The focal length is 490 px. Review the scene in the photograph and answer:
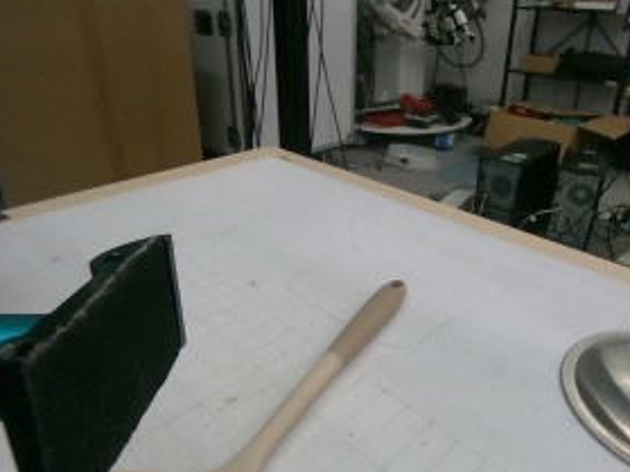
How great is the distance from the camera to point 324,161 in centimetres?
281.5

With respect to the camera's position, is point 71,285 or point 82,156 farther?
point 82,156

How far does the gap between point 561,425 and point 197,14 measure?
237.5 centimetres

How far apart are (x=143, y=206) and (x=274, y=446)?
421 millimetres

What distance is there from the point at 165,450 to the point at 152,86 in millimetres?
1925

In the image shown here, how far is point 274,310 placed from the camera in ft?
1.376

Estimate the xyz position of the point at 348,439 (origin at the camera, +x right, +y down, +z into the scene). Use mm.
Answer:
(21, 123, 296)

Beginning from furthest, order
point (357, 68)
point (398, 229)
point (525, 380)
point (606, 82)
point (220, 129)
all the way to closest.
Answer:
point (357, 68) → point (606, 82) → point (220, 129) → point (398, 229) → point (525, 380)

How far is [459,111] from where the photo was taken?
3293 mm

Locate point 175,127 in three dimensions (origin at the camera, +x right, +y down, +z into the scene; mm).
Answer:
(-581, -455, 2108)

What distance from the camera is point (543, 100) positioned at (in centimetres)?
322.0

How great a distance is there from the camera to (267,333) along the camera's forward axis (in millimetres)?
392

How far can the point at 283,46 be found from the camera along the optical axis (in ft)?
5.073

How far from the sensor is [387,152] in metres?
2.932

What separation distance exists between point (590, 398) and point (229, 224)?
0.406 meters

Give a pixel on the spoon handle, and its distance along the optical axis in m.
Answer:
(328, 376), 0.332 m

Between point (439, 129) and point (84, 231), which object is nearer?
point (84, 231)

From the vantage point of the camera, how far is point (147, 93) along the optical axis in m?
1.993
